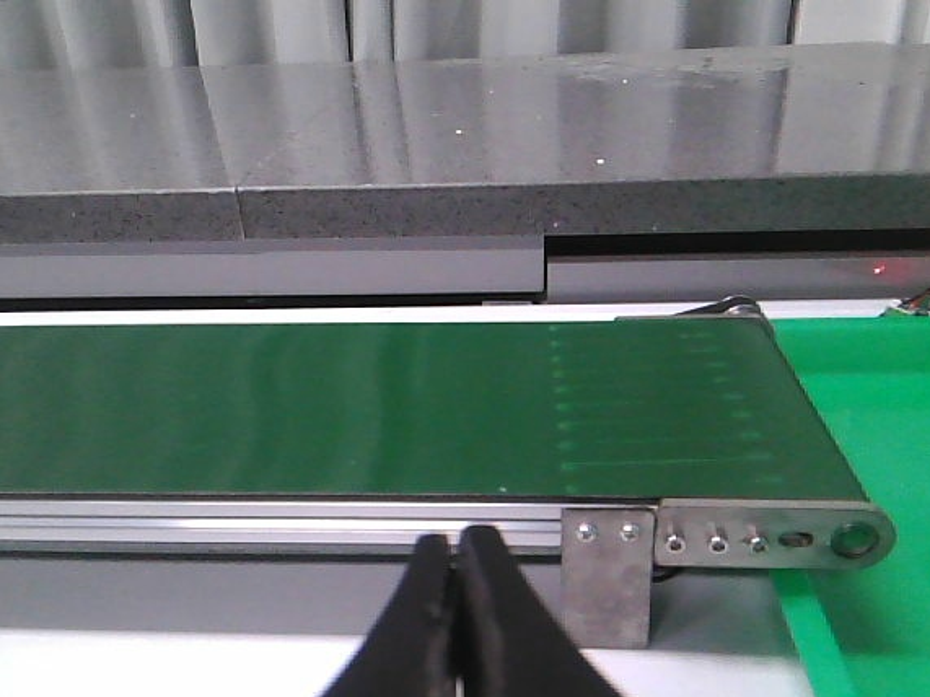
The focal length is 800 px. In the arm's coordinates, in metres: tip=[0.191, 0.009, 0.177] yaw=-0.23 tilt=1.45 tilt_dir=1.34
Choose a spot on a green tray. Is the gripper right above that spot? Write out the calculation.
Green tray: at (885, 634)
Going straight down, the gripper lands: below the image
Offset right in the image ≈ 0.160 m
Offset up in the image ≈ 0.144 m
Image right, in the arm's axes = (cos(yaw), sin(yaw)) = (cos(-0.23), sin(-0.23)) = (0.974, -0.228)
Image up, in the arm's axes = (-sin(yaw), cos(yaw)) = (0.228, 0.974)
Move = offset right · image right + offset up · image up = 0.160 · (0.974, -0.228) + 0.144 · (0.228, 0.974) = (0.189, 0.104) m
New position = tip + move = (0.191, 0.009) + (0.189, 0.104) = (0.380, 0.113) m
Distance to move = √(0.189² + 0.104²) = 0.216 m
Lined up (within 0.02 m)? 0.216 ≥ 0.02, so no
